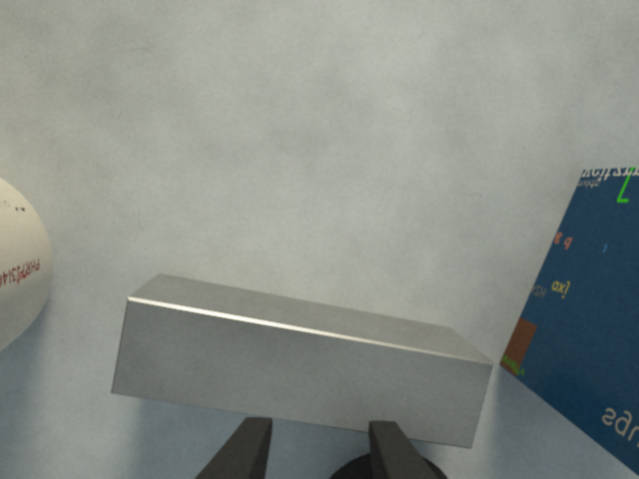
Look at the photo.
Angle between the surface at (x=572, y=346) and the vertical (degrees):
0 degrees
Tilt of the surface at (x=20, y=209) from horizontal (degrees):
84 degrees
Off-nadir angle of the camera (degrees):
9 degrees
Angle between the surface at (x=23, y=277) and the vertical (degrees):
5 degrees
